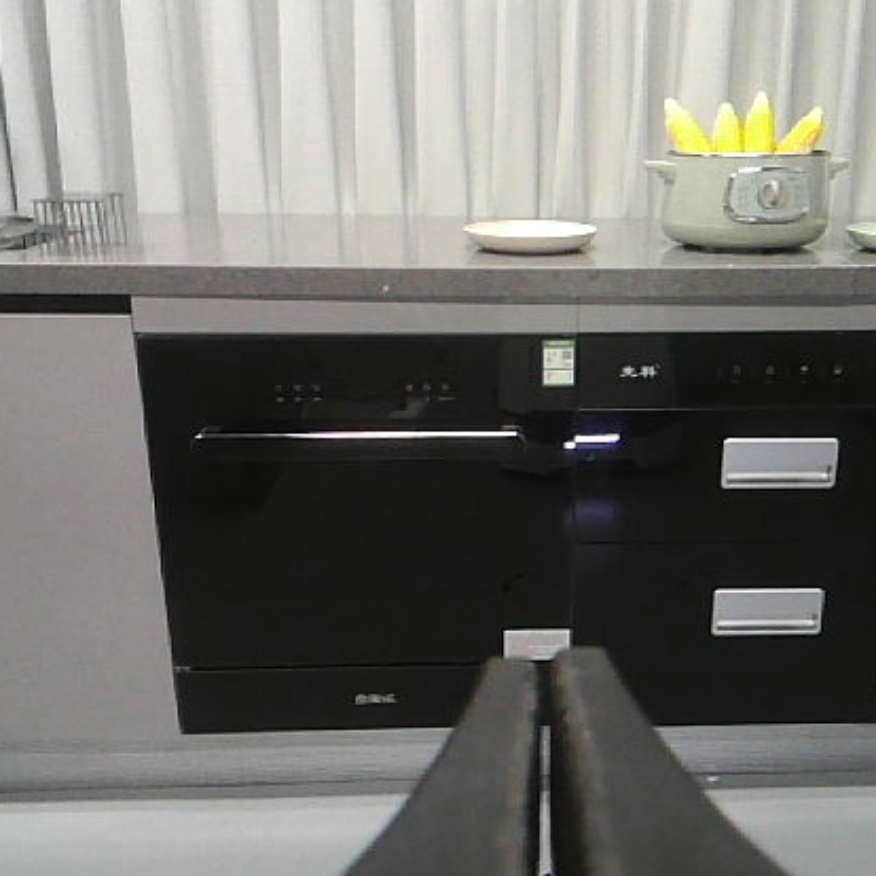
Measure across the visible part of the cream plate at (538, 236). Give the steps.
Real size ≈ 17.8 cm
Edges: (468, 236), (593, 236)
Size in the image = 593 − 468 = 125 px
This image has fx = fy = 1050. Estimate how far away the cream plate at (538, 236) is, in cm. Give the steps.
Depth = focal length × real size / size in the image = 1050 × 17.8 / 125 = 149.5 cm
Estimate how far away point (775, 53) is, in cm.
190.6
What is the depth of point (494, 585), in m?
1.536
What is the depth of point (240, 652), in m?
1.550
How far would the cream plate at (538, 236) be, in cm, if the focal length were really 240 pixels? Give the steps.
Depth = focal length × real size / size in the image = 240 × 17.8 / 125 = 34.2 cm
